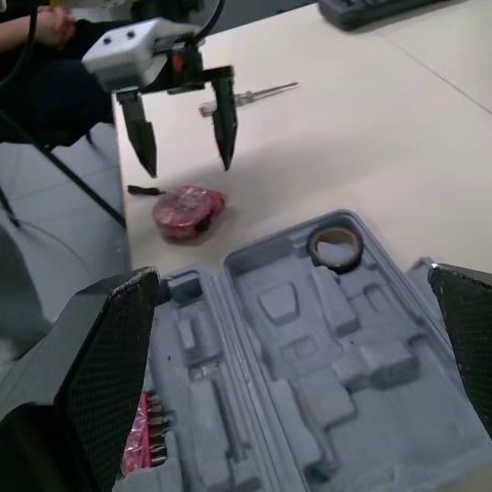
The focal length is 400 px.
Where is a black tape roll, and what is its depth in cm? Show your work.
Position in the image: (331, 235)
Endpoints: (309, 250), (362, 250)
Apparent span = 362 - 309 = 53 px
Physical span ~ 4.2 cm
Depth = focal length * physical span / apparent span = 400 * 4.2 / 53 = 31.7 cm
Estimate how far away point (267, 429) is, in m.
0.234
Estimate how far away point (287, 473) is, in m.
0.217
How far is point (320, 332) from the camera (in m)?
0.284
